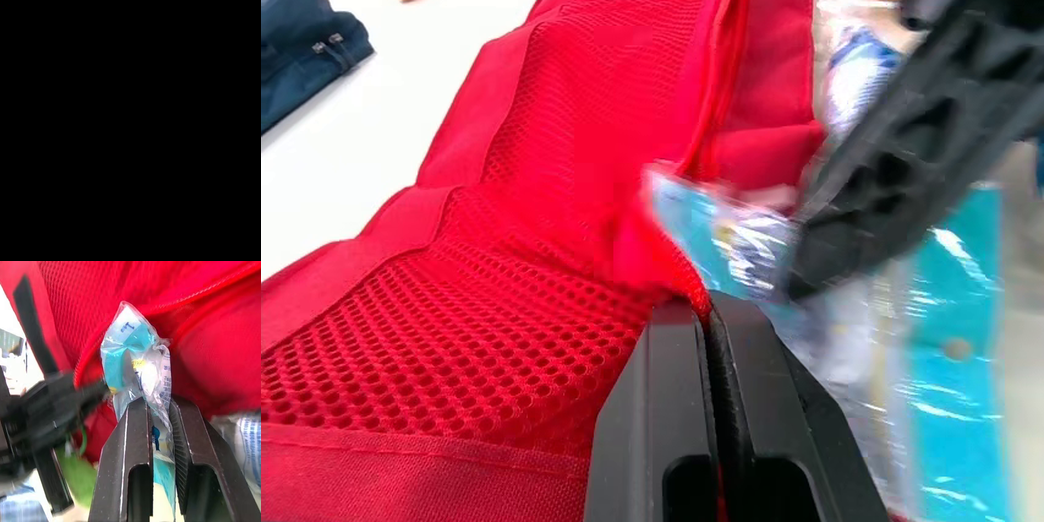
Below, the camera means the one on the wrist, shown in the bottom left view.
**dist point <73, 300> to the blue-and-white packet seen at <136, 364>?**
5.7 cm

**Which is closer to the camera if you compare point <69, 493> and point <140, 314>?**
Point <140, 314>

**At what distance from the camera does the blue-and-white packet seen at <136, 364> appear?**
8.6 cm

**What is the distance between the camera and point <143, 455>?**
6.0 cm

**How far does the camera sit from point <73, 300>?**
11.3 cm

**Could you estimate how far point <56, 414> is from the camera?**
11.6 cm

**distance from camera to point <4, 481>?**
12.8 cm

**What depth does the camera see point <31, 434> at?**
12.3 cm

